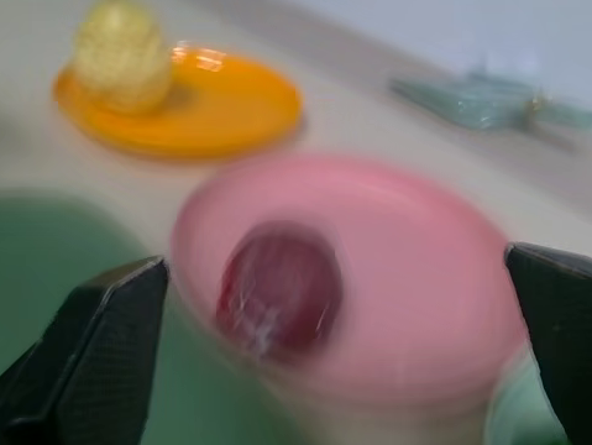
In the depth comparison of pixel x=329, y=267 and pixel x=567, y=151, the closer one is pixel x=329, y=267.
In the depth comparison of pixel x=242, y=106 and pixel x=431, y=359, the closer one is pixel x=431, y=359.
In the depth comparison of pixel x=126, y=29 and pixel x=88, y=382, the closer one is pixel x=88, y=382.
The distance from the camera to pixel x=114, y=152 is 0.35 metres.
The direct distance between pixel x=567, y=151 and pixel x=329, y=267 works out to 0.37 metres.
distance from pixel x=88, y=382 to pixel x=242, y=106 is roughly 0.39 metres
